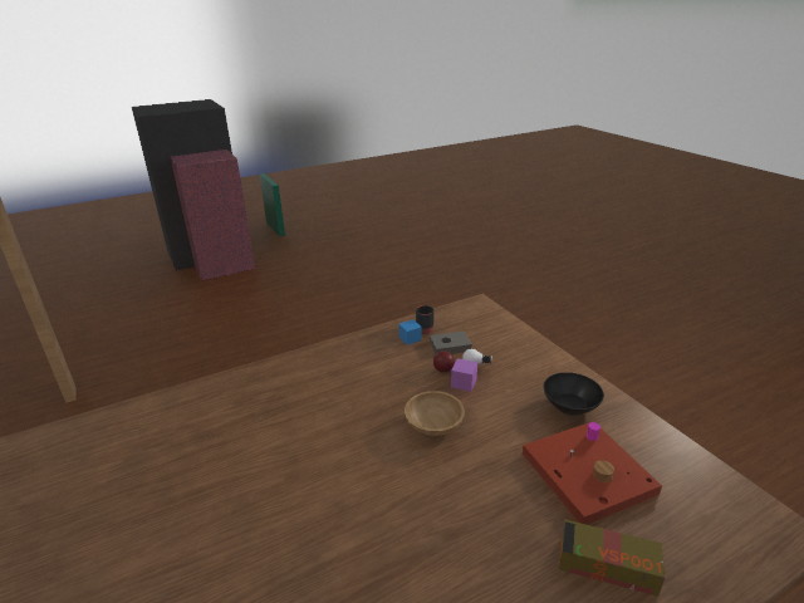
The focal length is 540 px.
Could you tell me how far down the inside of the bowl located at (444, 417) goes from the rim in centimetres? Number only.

2.6

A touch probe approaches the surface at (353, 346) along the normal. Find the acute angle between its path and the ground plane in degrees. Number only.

90

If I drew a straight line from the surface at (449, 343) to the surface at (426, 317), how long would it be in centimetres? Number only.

7.6

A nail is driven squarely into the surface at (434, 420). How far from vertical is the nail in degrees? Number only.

1

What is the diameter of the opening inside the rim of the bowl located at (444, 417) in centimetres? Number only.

8.8

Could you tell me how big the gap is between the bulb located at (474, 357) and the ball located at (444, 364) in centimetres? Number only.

1.9

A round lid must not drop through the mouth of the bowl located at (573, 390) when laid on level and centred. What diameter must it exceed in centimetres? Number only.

9.4

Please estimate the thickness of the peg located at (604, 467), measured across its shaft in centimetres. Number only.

2.7

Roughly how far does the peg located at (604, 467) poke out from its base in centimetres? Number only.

1.6

